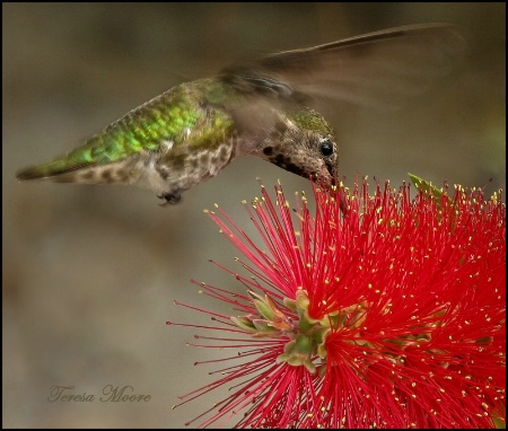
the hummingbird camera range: 9 in.
